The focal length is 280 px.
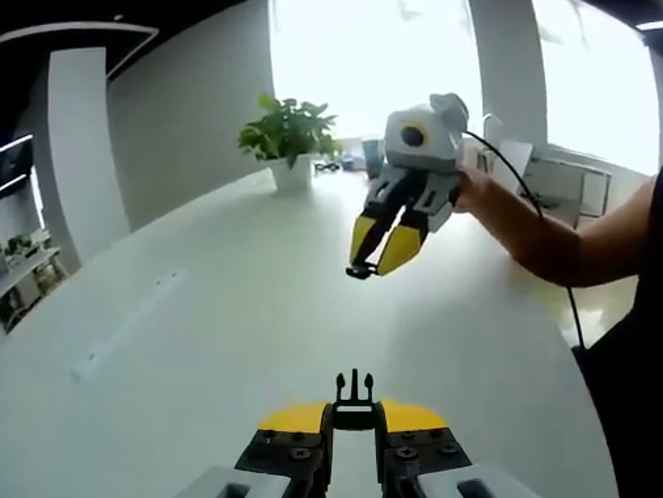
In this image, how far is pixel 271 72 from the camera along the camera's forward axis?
2056 millimetres

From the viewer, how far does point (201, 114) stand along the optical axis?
88.51 inches

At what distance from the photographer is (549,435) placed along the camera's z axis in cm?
12.6

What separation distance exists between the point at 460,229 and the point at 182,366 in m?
0.51

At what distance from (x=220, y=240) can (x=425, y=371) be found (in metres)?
0.53

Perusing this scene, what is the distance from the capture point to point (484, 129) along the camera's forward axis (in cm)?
182.3

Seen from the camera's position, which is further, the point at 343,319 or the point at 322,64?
the point at 322,64

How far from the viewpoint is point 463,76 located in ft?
5.74

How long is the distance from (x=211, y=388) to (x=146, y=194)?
314.0 cm

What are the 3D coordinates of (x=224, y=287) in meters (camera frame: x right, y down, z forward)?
(-0.165, 0.057, 0.403)

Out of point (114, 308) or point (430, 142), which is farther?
point (114, 308)

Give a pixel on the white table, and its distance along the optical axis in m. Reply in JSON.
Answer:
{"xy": [177, 337], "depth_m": 0.302}

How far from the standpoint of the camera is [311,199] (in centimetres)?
82.0

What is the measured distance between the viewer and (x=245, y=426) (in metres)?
0.19

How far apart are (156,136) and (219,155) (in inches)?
34.02

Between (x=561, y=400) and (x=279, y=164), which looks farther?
(x=279, y=164)

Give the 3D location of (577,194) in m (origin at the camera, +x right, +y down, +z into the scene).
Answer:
(2.151, -0.552, 1.703)

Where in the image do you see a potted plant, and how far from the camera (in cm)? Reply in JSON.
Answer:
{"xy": [288, 140], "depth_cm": 85.1}

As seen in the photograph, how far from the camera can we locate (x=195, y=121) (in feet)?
7.48
